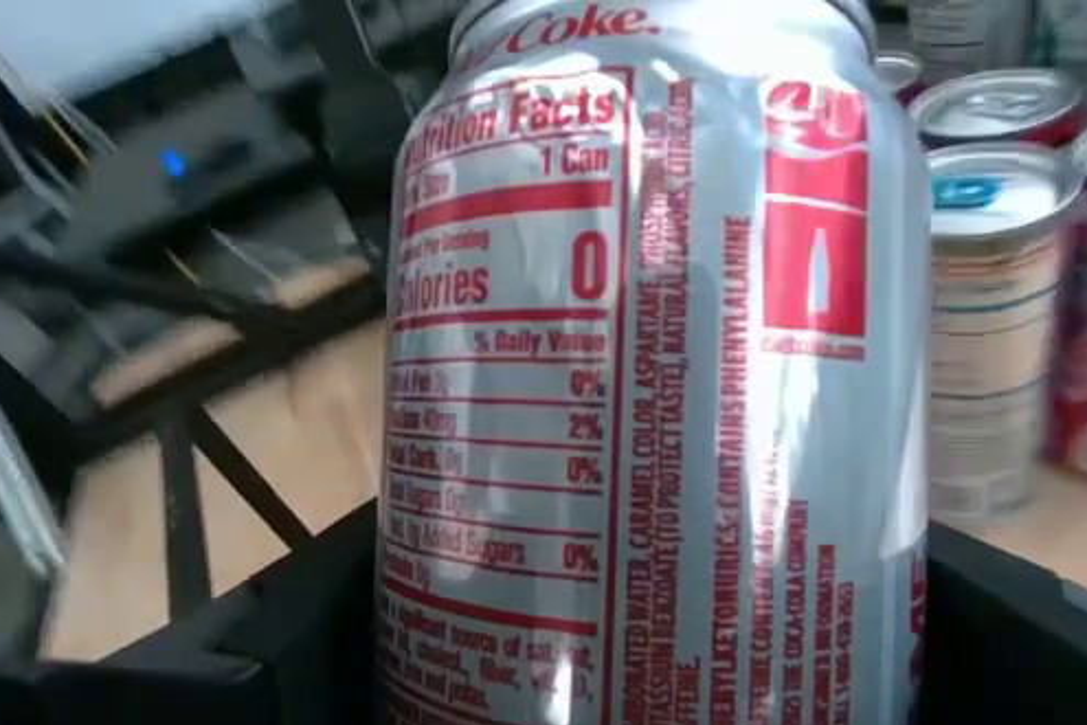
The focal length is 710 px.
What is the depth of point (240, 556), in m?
0.463
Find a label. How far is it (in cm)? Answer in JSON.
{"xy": [993, 286], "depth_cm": 19.6}
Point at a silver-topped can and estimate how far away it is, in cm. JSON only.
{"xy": [1004, 183], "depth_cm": 20.8}
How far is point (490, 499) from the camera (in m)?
0.065
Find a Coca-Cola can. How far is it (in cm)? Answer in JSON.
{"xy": [653, 537], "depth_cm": 6.2}
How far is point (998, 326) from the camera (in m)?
0.204
